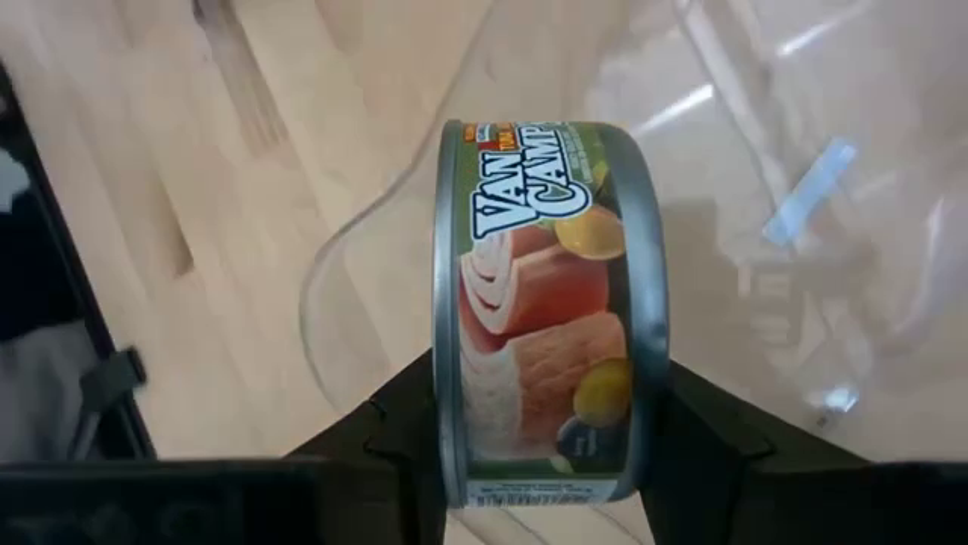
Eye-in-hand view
How long is the can located at (549, 256) from one end to the other, in inches? 3.0
Grasp planning: width of the can located at (549, 256), in inches? 1.6
I'd like the distance from the camera to the can located at (549, 256). (in inches) 3.3
